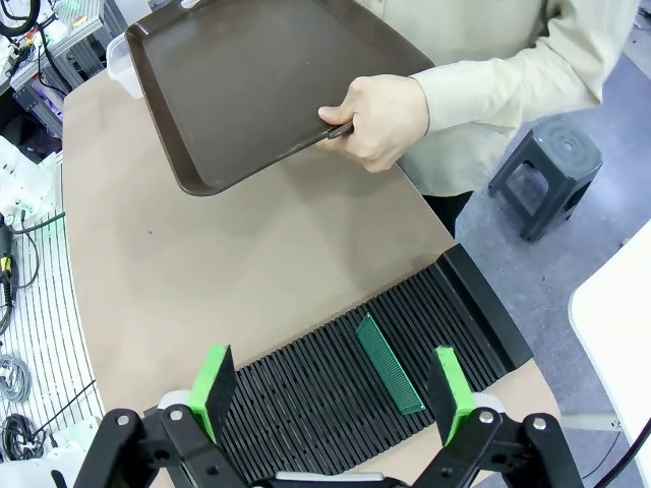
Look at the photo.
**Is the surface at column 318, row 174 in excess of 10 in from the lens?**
yes

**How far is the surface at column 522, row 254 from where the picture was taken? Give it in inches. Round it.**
Somewhere near 53 in.

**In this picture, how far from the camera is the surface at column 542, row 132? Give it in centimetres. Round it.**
The depth is 114 cm.

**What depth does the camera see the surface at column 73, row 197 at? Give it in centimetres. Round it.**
The depth is 63 cm.

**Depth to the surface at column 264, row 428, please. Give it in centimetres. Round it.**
It's 42 cm away.

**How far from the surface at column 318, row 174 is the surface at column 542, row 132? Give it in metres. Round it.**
I get 1.05 m.

